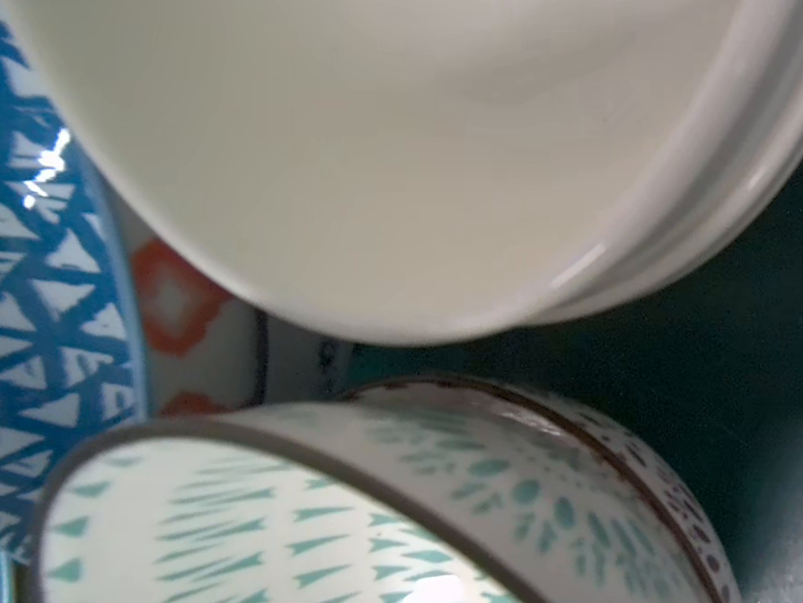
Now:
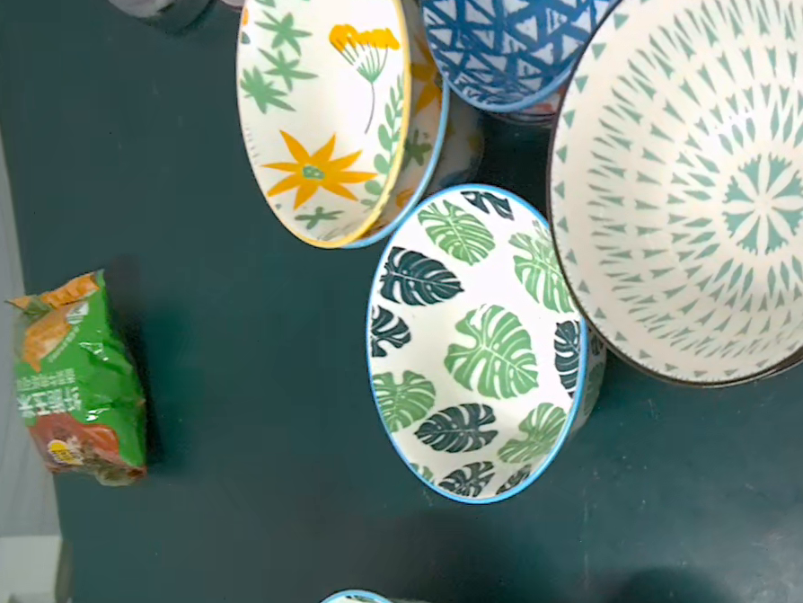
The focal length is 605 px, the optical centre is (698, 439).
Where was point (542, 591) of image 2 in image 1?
out of view
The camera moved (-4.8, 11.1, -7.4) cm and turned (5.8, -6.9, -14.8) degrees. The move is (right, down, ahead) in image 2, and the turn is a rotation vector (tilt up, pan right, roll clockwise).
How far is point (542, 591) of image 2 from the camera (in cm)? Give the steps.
In image 1: out of view, so can't triangulate
Estimated depth ≈ 30.9 cm
